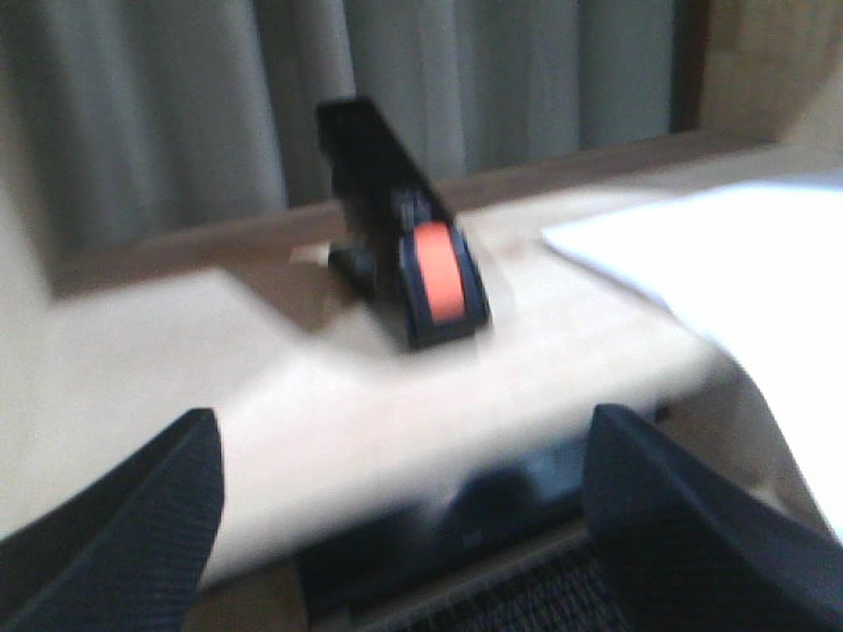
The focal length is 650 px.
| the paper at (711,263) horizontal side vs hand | right |
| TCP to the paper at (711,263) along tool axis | 8.7 inches |
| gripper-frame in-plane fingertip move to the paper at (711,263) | 6.5 inches to the right and 1.7 inches down |
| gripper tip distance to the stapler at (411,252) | 6.0 inches |
